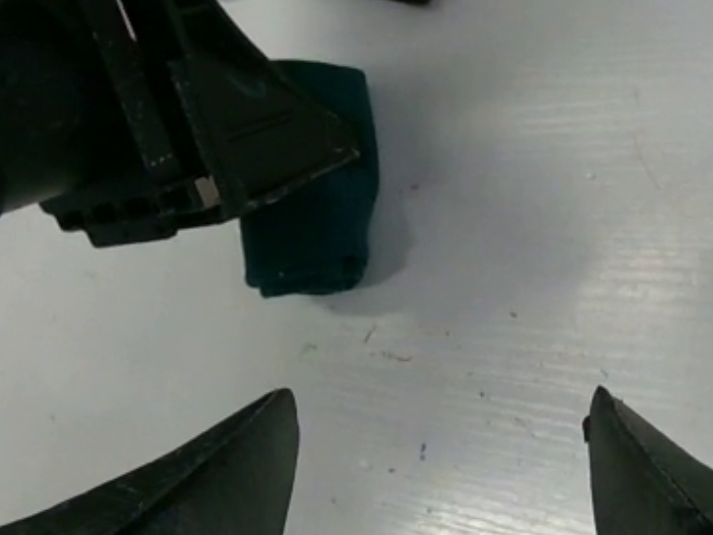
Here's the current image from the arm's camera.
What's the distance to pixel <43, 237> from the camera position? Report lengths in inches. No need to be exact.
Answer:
The camera is 17 inches from pixel <43, 237>.
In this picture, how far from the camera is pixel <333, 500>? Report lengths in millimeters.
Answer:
It's 310 millimeters away.
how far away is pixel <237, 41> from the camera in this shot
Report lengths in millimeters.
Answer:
About 258 millimeters from the camera.
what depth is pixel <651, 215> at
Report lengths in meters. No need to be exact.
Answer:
About 0.25 meters.
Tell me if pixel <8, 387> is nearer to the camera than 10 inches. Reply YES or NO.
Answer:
NO
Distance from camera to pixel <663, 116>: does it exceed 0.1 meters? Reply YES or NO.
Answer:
YES
